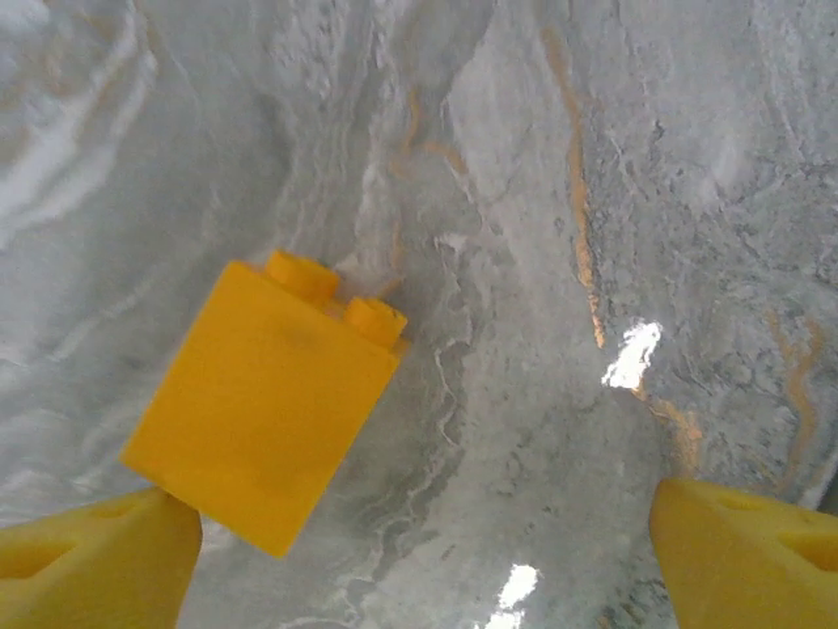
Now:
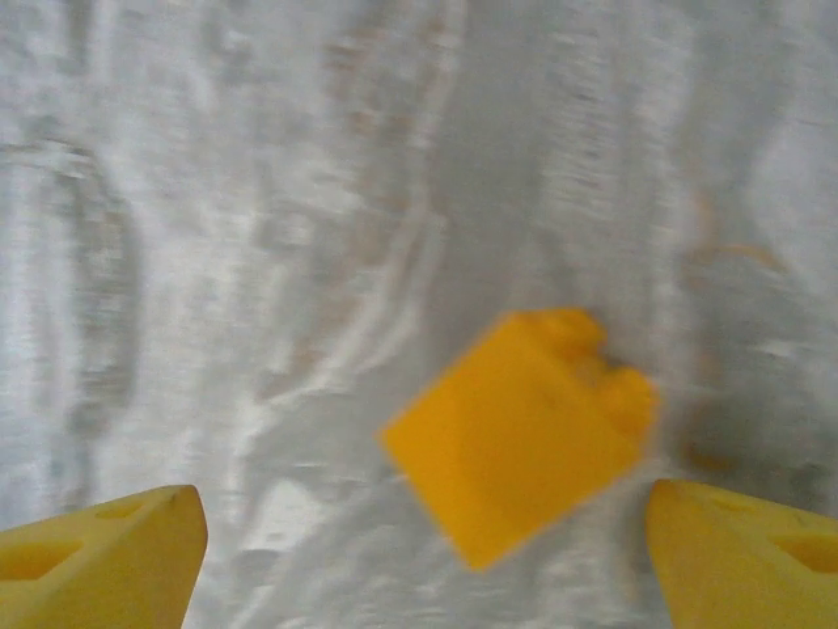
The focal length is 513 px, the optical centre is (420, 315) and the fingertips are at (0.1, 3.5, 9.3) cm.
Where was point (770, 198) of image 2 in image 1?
[465, 106]
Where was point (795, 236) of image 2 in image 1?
[478, 143]
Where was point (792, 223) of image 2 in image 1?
[478, 131]
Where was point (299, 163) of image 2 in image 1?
out of view
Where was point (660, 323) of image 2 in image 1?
[366, 206]
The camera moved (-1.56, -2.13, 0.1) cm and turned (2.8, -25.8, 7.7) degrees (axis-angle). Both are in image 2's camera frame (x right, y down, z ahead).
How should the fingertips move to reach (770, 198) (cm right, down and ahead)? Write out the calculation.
Match in image 1: (465, 106)
Lens distortion: small
Corrected for the turn = (465, 106) rotated by (-2.8, 25.8, -7.7) degrees = (688, 86)
Disparity in y = 86 - 198 = -112 px
Pixels from centre = 86 - 315 = -229 px
Depth = (focal length * move down - pixels from centre * move ahead) / disparity = (513 * (-2.13) - (-229) * 0.1) / (-112) = (-1092.69 - (-22.9)) / (-112) = -1069.79 / (-112) = 9.6 cm
Right of the camera = (x - centre x) * depth / focal length = (770 - 420) * 9.6 / 513 = 6.5 cm
Down from the camera = (y - centre y) * depth / focal length = (198 - 315) * 9.6 / 513 = -2.2 cm
From the fingertips = (right, down, depth) - fingertips = (6.5, -2.2, 9.6) - (0.1, 3.5, 9.3) = (6.4, -5.7, 0.3) cm
Between the fingers? no
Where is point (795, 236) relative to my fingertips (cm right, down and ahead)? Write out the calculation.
Match in image 1: (478, 143)
Lens distortion: small
Corrected for the turn = (478, 143) rotated by (-2.8, 25.8, -7.7) degrees = (711, 122)
Disparity in y = 122 - 236 = -114 px
Pixels from centre = 122 - 315 = -193 px
Depth = (focal length * move down - pixels from centre * move ahead) / disparity = (513 * (-2.13) - (-193) * 0.1) / (-114) = (-1092.69 - (-19.3)) / (-114) = -1073.39 / (-114) = 9.4 cm
Right of the camera = (x - centre x) * depth / focal length = (795 - 420) * 9.4 / 513 = 6.9 cm
Down from the camera = (y - centre y) * depth / focal length = (236 - 315) * 9.4 / 513 = -1.4 cm
From the fingertips = (right, down, depth) - fingertips = (6.9, -1.4, 9.4) - (0.1, 3.5, 9.3) = (6.8, -4.9, 0.1) cm
Between the fingers? no
